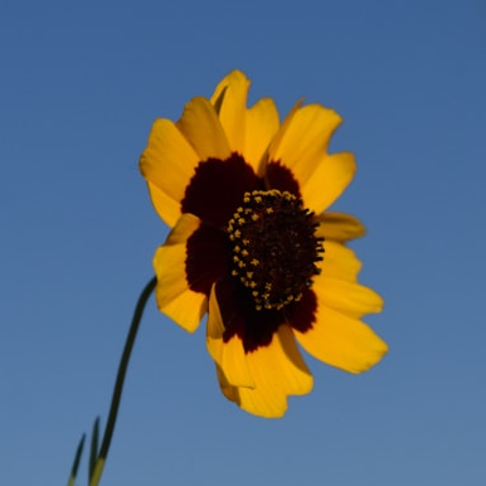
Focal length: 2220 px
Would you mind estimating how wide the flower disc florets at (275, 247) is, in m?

roughly 0.011 m

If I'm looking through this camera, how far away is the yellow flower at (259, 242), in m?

It's roughly 0.202 m from the lens.

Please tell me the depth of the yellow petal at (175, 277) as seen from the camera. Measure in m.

Approximately 0.189 m.

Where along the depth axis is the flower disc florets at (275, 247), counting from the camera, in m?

It's 0.203 m away.

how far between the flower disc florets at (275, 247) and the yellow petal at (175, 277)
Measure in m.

Just about 0.017 m.

